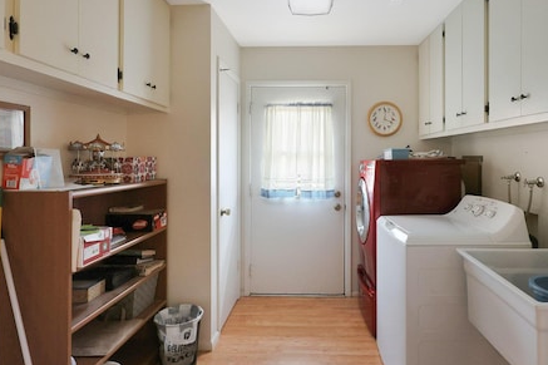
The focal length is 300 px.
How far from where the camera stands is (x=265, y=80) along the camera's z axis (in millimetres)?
2926

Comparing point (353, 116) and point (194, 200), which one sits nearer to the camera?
point (194, 200)

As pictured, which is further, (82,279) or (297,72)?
(297,72)

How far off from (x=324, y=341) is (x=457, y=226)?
4.25ft

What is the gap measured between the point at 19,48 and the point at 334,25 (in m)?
2.02

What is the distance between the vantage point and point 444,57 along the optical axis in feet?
7.04

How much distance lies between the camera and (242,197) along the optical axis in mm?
3046

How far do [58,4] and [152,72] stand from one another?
727 mm

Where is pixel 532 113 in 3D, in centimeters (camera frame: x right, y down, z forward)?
(121, -32, 126)

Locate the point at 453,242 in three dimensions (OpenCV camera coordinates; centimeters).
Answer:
(94, 31, 150)

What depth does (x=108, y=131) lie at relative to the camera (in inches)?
81.4

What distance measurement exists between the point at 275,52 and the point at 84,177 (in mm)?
2013

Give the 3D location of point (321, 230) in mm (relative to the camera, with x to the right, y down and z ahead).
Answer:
(494, 457, 2974)

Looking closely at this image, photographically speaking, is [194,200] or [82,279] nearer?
[82,279]

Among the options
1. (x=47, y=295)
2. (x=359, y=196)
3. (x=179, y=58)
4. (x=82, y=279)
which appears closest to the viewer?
(x=47, y=295)

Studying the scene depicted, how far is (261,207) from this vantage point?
304cm

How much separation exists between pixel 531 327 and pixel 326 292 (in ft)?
7.08

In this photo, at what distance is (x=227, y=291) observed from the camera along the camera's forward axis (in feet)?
8.76

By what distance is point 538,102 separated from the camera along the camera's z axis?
1.22 metres

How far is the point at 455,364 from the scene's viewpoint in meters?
1.55

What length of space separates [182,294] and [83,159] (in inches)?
43.0

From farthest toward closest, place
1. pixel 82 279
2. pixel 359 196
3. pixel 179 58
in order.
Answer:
pixel 359 196, pixel 179 58, pixel 82 279

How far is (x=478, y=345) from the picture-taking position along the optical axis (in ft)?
4.97
